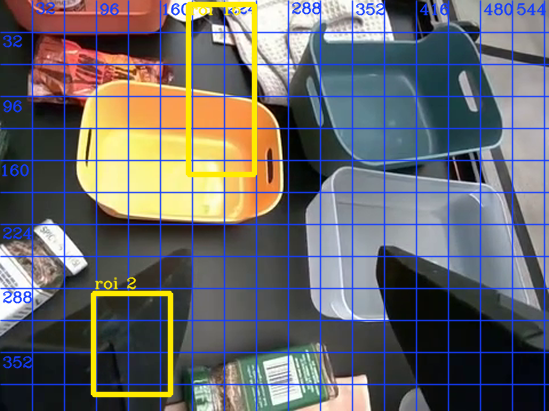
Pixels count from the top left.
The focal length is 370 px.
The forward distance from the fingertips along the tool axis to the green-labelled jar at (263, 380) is one hundred five millimetres.
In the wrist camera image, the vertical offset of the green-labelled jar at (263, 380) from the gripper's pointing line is one hundred fifty-three millimetres down.
